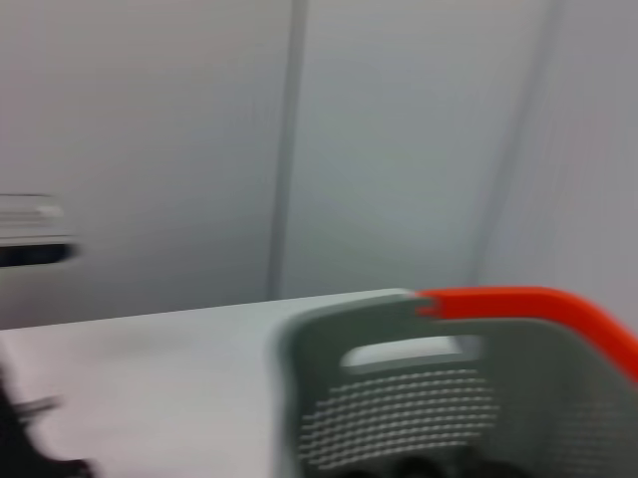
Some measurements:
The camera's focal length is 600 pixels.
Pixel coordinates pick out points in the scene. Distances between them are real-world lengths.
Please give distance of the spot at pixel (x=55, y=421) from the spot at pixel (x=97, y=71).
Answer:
355 mm
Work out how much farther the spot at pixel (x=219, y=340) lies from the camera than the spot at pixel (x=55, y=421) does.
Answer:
121 mm
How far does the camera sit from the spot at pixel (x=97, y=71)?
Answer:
643 mm
